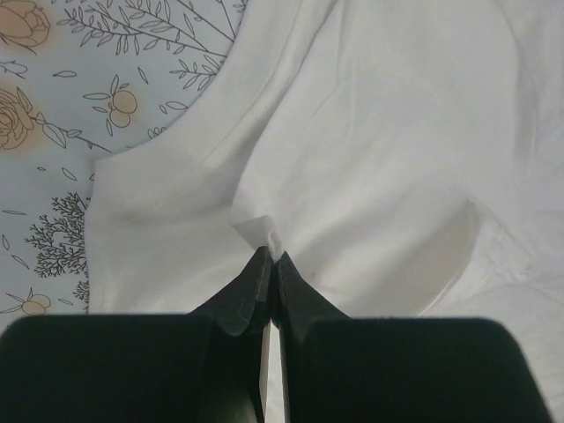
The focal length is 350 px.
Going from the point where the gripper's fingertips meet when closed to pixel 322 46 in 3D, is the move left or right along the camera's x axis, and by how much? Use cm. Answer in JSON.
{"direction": "right", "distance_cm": 2.3}

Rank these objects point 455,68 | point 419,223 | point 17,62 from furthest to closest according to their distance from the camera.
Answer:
point 419,223 > point 455,68 > point 17,62

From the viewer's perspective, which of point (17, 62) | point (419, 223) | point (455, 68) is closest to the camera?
point (17, 62)

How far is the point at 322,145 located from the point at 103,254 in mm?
126

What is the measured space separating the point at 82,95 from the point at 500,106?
21.9cm

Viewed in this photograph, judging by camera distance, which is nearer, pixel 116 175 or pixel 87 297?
pixel 116 175

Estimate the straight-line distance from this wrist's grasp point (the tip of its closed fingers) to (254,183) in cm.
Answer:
4.5

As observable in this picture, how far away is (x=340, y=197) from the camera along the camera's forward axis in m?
0.196

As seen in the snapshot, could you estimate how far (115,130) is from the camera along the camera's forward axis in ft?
0.506

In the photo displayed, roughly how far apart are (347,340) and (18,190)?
0.176m

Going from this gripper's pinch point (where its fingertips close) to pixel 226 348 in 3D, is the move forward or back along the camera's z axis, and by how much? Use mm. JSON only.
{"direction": "back", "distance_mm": 107}

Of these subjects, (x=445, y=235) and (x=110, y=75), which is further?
(x=445, y=235)

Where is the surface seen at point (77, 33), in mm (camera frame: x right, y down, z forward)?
(-79, -72, 136)

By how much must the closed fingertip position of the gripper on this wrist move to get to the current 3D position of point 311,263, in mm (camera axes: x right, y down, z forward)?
(24, 12, 63)

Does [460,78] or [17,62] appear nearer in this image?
[17,62]

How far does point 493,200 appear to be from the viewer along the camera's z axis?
0.762 feet

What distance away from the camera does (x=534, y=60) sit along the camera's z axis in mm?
188

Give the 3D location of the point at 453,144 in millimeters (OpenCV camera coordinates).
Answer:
(105, -42, 203)

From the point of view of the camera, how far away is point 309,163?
18.1cm

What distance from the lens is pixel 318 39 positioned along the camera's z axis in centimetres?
15.7

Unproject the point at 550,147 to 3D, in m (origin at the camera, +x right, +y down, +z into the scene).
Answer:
(0.177, -0.043, 0.220)

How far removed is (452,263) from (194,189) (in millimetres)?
192

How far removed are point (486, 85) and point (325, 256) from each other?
0.434 ft

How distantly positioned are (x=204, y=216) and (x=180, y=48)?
0.079 m

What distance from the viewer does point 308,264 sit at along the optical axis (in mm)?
212

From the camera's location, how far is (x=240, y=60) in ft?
0.505

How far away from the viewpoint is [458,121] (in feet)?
0.644
